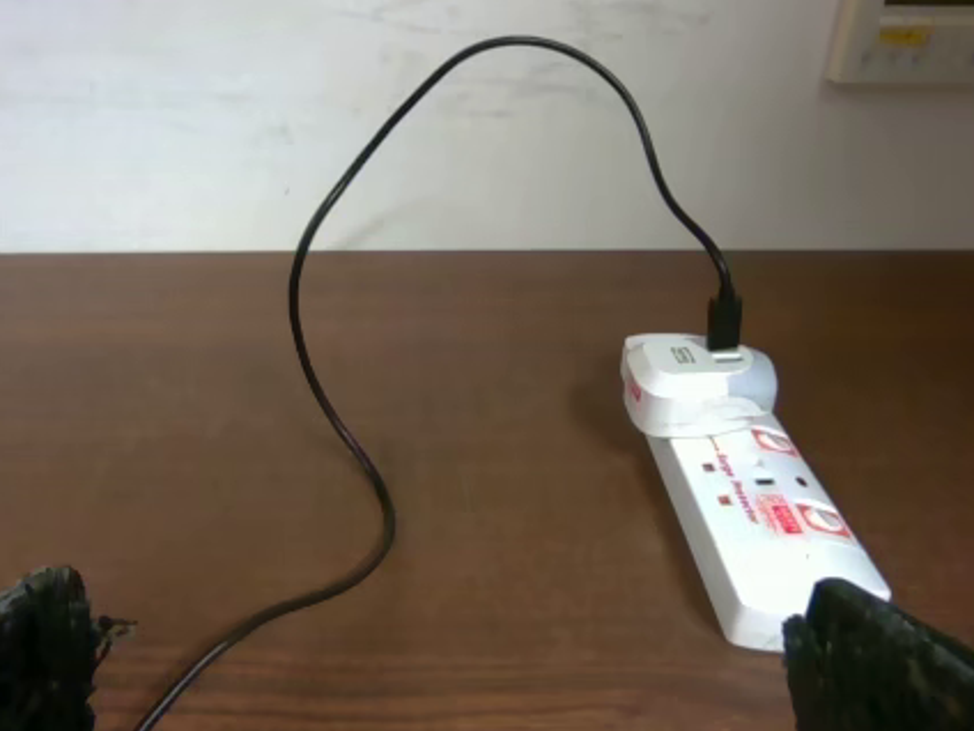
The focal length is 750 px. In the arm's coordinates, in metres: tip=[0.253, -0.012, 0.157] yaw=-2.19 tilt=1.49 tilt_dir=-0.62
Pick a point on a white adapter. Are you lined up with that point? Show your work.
White adapter: pixel (688, 375)
Spot straight below the gripper: below the image
Error right in the image: about 0.111 m
Error up in the image: about 0.235 m
Image right, in the arm's axes = (cos(yaw), sin(yaw)) = (cos(-2.19), sin(-2.19)) = (-0.580, -0.814)
Image up, in the arm's axes = (-sin(yaw), cos(yaw)) = (0.814, -0.580)
Move = error right * image right + error up * image up = 0.111 * (-0.580, -0.814) + 0.235 * (0.814, -0.580) = (0.127, -0.227) m
Target = tip + move = (0.253, -0.012) + (0.127, -0.227) = (0.380, -0.239) m
Distance to move = sqrt(0.127^2 + (-0.227)^2) = 0.260 m
Lined up (within 0.02 m)? 0.260 >= 0.02, so no
